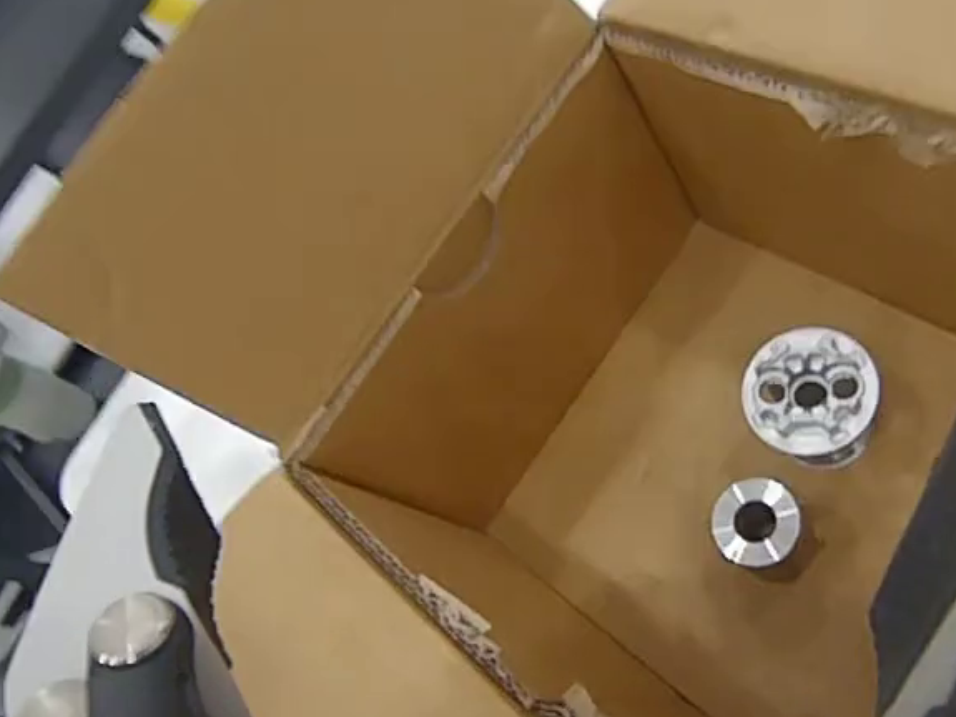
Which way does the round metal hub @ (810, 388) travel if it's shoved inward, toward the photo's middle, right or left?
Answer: Left.
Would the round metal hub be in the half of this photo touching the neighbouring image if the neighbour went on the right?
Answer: Yes.
